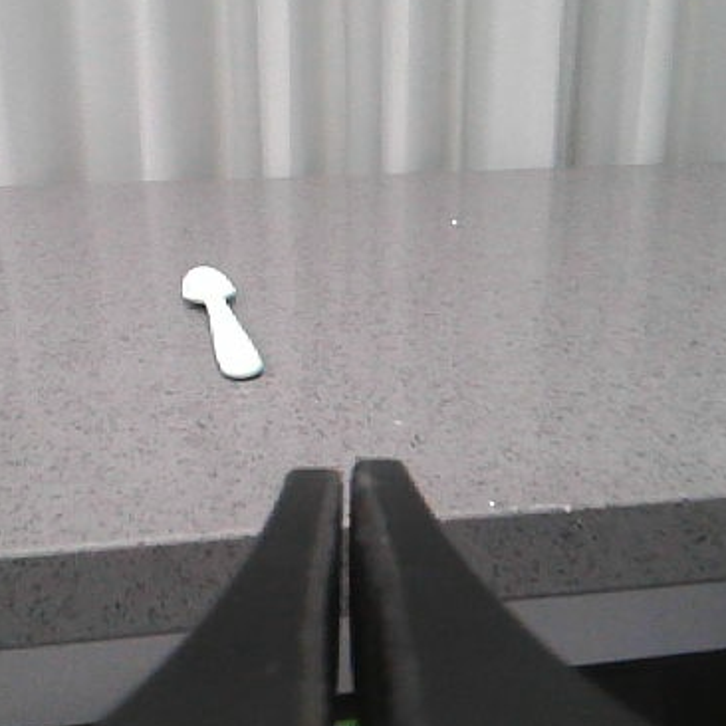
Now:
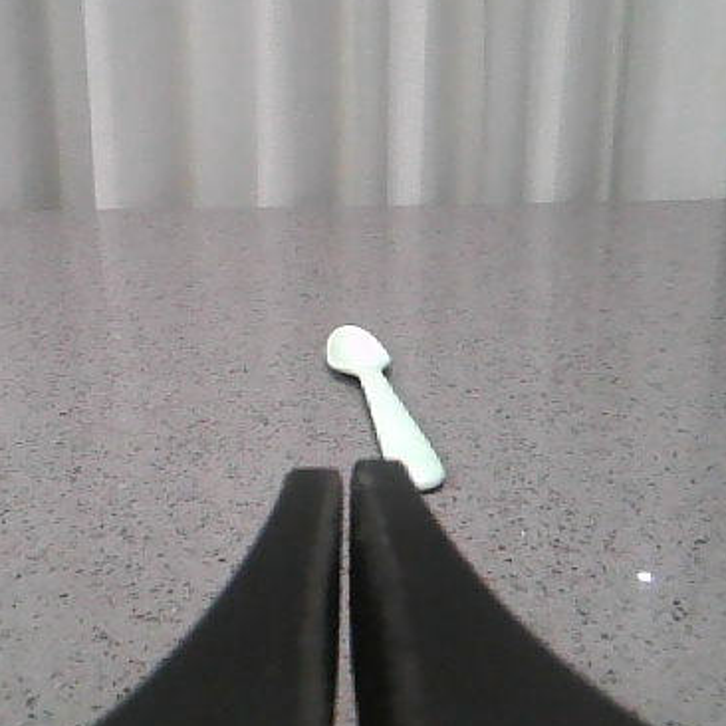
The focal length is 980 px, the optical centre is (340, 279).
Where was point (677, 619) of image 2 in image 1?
[413, 446]
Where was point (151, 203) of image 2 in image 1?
[44, 180]
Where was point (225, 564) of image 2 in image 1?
[80, 430]
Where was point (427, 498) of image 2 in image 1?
[245, 384]
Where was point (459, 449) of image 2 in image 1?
[279, 351]
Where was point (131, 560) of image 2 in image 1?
[6, 430]
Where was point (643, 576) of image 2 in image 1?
[397, 422]
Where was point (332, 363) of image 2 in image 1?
[185, 296]
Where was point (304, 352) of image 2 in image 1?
[166, 289]
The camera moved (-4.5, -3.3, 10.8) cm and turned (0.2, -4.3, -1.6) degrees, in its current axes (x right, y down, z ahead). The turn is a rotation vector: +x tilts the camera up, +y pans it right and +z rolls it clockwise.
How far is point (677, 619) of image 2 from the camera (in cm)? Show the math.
In image 1: (413, 446)
Lens distortion: small
Corrected for the turn = (413, 446) rotated by (-0.2, 4.3, 1.6) degrees = (483, 454)
Disparity in x = 483 - 677 = -194 px
Pixels from centre = 483 - 340 = 143 px
Depth = (focal length × move right - pixels from centre × move ahead) / disparity = (980 × (-4.5) - 143 × 10.8) / (-194) = (-4410 - 1544.4) / (-194) = -5954.4 / (-194) = 30.7 cm
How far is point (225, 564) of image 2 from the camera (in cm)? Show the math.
In image 1: (80, 430)
Lens distortion: small
Corrected for the turn = (80, 430) rotated by (-0.2, 4.3, 1.6) degrees = (153, 425)
Disparity in y = 425 - 564 = -139 px
Pixels from centre = 425 - 279 = 146 px
Depth = (focal length × move down - pixels from centre × move ahead) / disparity = (980 × (-3.3) - 146 × 10.8) / (-139) = (-3234 - 1576.8) / (-139) = -4810.8 / (-139) = 34.6 cm
